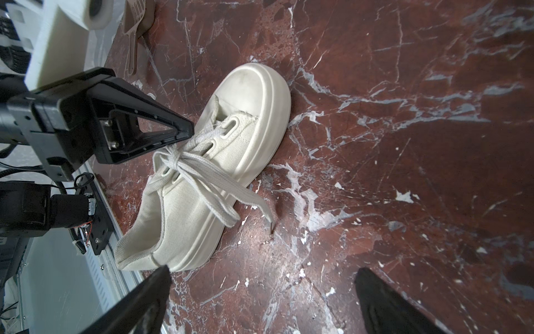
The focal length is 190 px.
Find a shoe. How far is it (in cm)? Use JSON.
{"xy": [204, 173], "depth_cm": 17.4}
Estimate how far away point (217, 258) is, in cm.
23.9
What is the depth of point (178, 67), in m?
0.33
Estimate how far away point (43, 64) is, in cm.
13.5
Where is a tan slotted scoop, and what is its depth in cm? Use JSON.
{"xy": [141, 24], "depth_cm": 39.0}
